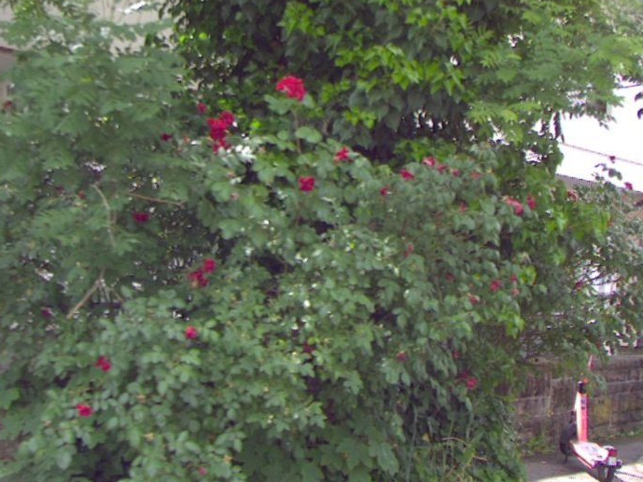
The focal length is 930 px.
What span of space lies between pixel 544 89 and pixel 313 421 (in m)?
1.81

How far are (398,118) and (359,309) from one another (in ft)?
3.97

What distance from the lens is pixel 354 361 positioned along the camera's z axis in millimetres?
4100

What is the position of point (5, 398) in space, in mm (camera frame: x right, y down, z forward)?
(-1466, 703, 4105)

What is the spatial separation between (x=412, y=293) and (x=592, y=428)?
17.3ft

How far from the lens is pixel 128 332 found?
11.5 ft

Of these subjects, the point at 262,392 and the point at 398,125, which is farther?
the point at 398,125

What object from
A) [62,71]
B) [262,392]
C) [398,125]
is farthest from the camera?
[398,125]

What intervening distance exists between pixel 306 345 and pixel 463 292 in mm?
673

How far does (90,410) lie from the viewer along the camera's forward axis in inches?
148

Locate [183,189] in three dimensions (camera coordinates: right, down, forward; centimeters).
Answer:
(-56, -20, 376)

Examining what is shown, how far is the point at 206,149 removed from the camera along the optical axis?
4.20m

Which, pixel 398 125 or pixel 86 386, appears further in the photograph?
pixel 398 125

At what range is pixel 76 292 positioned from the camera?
4011 millimetres

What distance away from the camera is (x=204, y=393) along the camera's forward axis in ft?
11.8

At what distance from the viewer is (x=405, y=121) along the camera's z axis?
505 centimetres

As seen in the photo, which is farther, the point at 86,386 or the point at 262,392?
the point at 86,386

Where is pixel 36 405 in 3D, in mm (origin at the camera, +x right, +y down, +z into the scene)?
(-1262, 703, 3961)

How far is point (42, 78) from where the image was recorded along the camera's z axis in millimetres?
3490

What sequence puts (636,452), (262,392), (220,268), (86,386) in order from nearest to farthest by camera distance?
(262,392) → (86,386) → (220,268) → (636,452)

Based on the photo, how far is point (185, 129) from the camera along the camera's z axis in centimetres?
494

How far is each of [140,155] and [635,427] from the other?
8.06 metres

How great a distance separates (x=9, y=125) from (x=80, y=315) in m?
1.01
